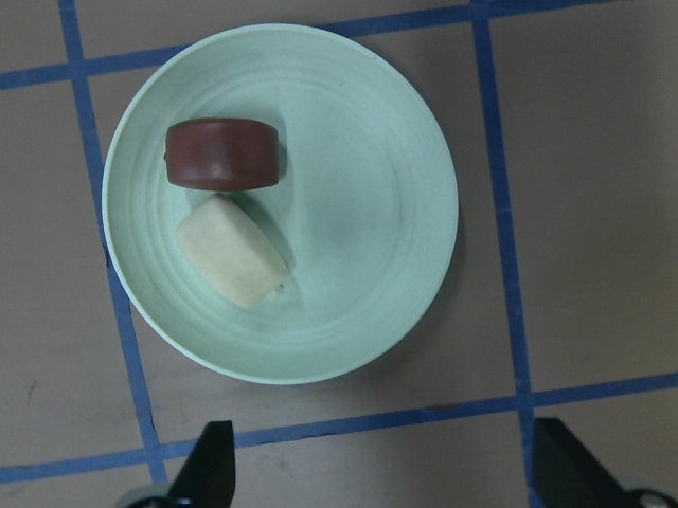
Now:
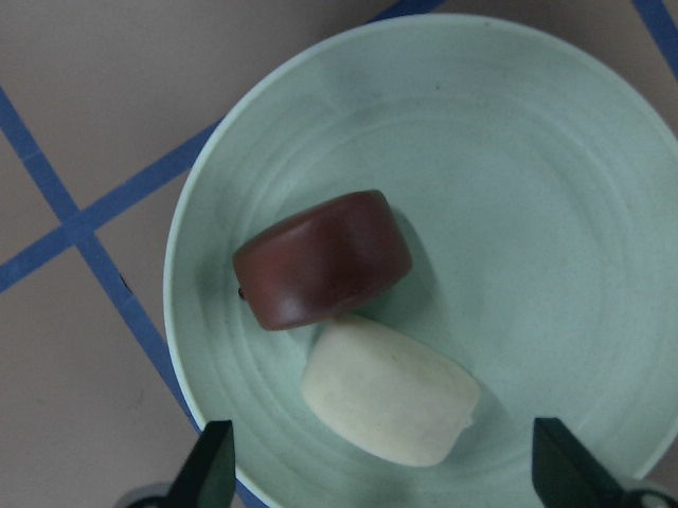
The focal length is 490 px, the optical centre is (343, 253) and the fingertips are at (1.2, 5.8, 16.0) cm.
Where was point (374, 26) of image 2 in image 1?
[311, 29]
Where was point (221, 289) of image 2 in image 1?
[154, 149]
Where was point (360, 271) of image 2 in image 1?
[239, 167]
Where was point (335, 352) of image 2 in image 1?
[205, 211]
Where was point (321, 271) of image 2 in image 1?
[216, 157]
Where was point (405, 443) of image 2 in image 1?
[222, 278]
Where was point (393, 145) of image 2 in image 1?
[301, 107]
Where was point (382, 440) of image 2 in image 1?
[209, 270]
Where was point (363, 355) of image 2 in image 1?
[220, 217]
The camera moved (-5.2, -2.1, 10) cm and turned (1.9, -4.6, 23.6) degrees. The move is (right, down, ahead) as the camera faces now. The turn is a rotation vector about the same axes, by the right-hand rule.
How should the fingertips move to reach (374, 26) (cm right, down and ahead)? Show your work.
Same point in image 1: (311, 29)
Lens distortion: small
With the camera's turn undone = (311, 29) rotated by (-1.9, 4.6, -23.6) degrees = (268, 73)
Disparity in x = 268 - 374 = -106 px
Pixels from centre = 268 - 343 = -75 px
Depth = (focal length * move right - pixels from centre * move ahead) / disparity = (490 * (-5.2) - (-75) * 10) / (-106) = (-2548 - (-750)) / (-106) = -1798 / (-106) = 17.0 cm
Right of the camera = (x - centre x) * depth / focal length = (374 - 343) * 17.0 / 490 = 1.1 cm
Down from the camera = (y - centre y) * depth / focal length = (26 - 253) * 17.0 / 490 = -7.9 cm
From the fingertips = (right, down, depth) - fingertips = (1.1, -7.9, 17.0) - (1.2, 5.8, 16.0) = (-0.1, -13.7, 1.0) cm
Is that point where the fingertips would close? no
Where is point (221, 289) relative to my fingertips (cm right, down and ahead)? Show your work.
Same point in image 1: (154, 149)
Lens distortion: small
With the camera's turn undone = (154, 149) rotated by (-1.9, 4.6, -23.6) degrees = (176, 242)
Disparity in y = 242 - 289 = -47 px
Pixels from centre = 242 - 253 = -11 px
Depth = (focal length * move down - pixels from centre * move ahead) / disparity = (490 * (-2.1) - (-11) * 10) / (-47) = (-1029 - (-110)) / (-47) = -919 / (-47) = 19.6 cm
Right of the camera = (x - centre x) * depth / focal length = (221 - 343) * 19.6 / 490 = -4.9 cm
Down from the camera = (y - centre y) * depth / focal length = (289 - 253) * 19.6 / 490 = 1.4 cm
From the fingertips = (right, down, depth) - fingertips = (-4.9, 1.4, 19.6) - (1.2, 5.8, 16.0) = (-6.1, -4.4, 3.6) cm
Is that point where the fingertips would close? no
